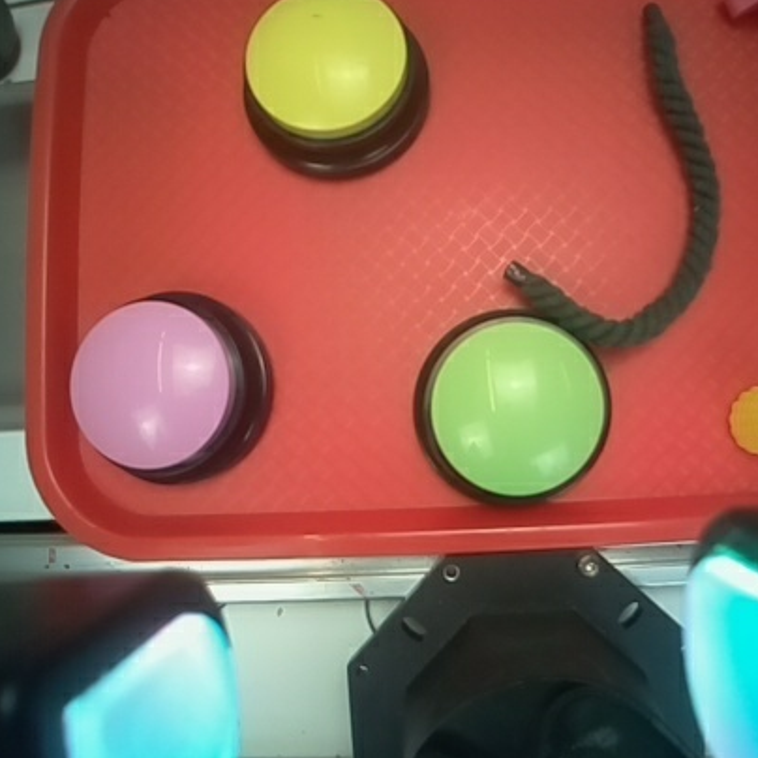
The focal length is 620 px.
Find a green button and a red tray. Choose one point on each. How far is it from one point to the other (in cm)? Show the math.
Green button: at (513, 406), depth ≈ 25.1 cm
Red tray: at (145, 173), depth ≈ 28.8 cm
Difference across the image ≈ 20.5 cm
Depth difference = 28.8 - 25.1 = 3.7 cm
Distance = sqrt(difference across the image^2 + depth difference^2) = sqrt(20.5^2 + 3.7^2) = 20.8 cm
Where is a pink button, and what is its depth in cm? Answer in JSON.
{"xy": [154, 387], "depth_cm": 24.4}
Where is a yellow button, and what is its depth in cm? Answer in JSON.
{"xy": [327, 59], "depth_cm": 25.5}
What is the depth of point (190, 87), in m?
0.292
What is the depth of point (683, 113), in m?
0.283
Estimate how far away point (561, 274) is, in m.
0.289
